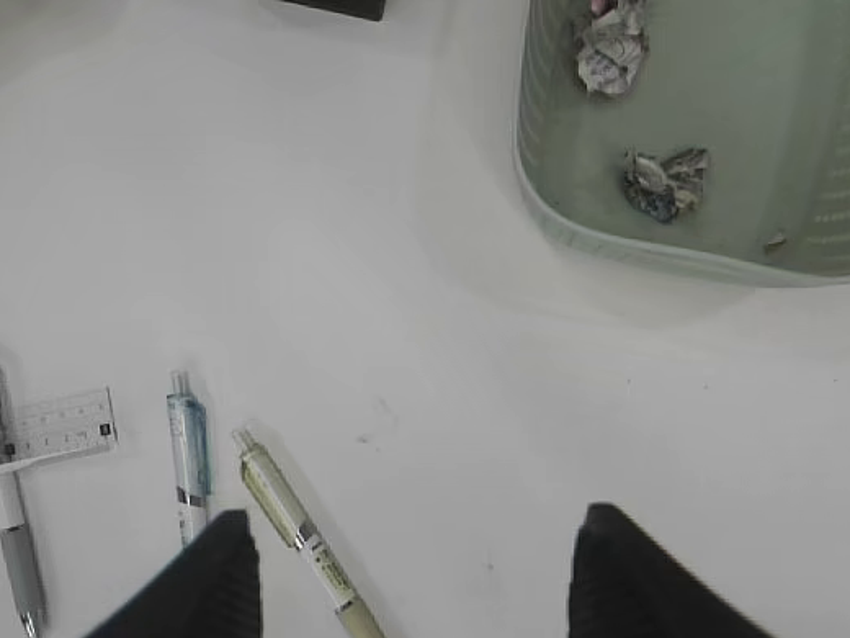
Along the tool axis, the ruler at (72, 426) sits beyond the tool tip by 24.7 centimetres.
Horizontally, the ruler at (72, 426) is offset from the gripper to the left.
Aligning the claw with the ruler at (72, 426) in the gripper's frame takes 15.9 centimetres left and 11.6 centimetres down.
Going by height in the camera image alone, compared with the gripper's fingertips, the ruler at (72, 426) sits higher.
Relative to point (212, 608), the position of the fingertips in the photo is higher.
